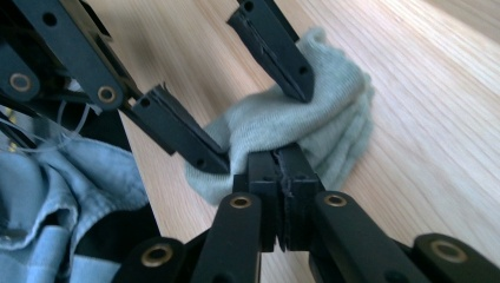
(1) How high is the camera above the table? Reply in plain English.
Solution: The camera is at 4.5 inches.
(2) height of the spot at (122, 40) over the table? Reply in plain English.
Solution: Its height is 0.0 inches.
